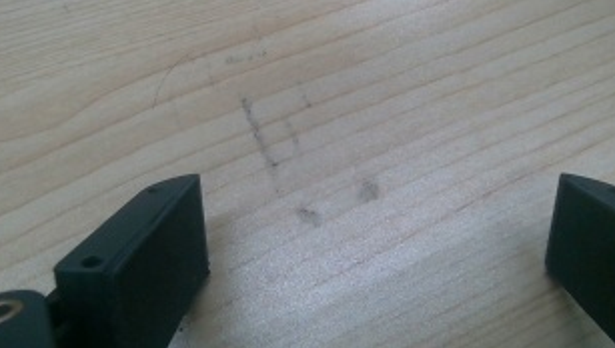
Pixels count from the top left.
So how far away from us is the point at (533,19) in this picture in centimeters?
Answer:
14.1
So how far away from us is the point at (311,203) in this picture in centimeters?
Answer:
11.7
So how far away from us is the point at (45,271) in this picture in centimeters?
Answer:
11.2
